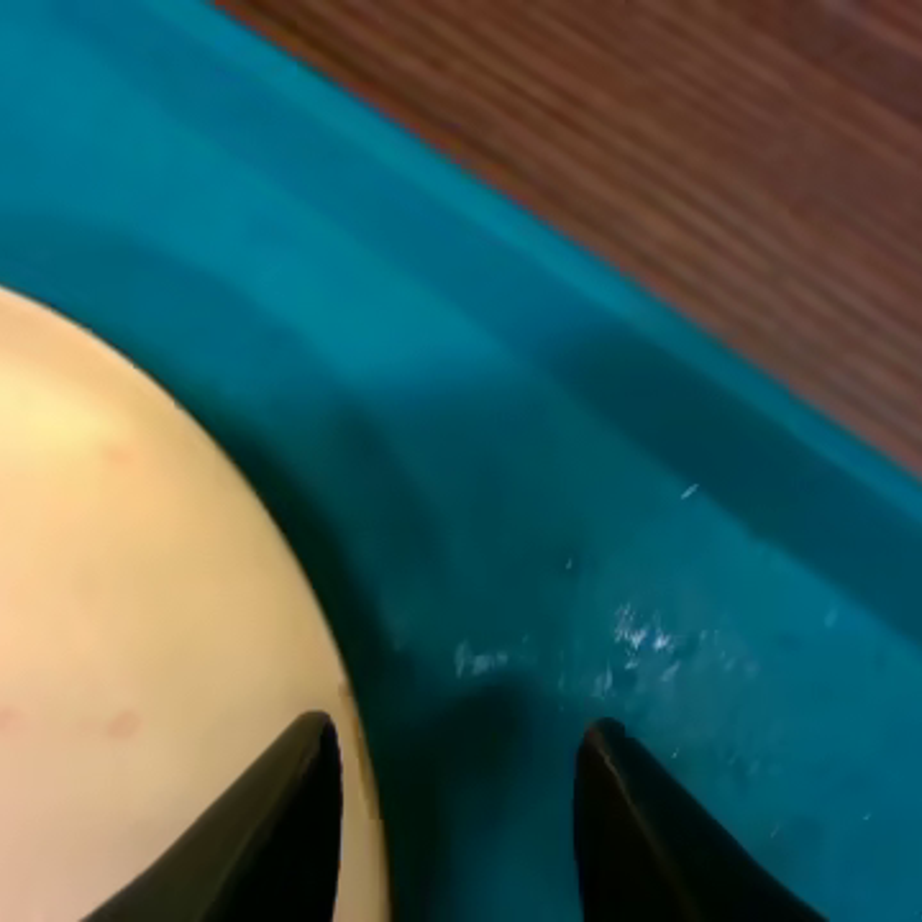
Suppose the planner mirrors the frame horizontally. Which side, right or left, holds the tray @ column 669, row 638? Left.
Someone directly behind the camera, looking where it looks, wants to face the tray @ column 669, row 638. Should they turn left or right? Right.
